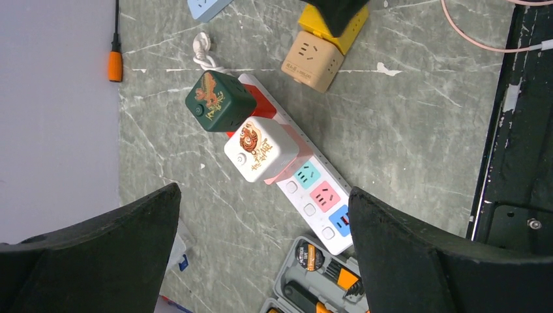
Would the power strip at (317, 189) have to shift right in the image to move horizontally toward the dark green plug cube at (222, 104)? No
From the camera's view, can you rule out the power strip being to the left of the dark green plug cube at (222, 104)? Yes
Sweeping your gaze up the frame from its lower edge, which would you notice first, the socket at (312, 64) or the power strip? The power strip
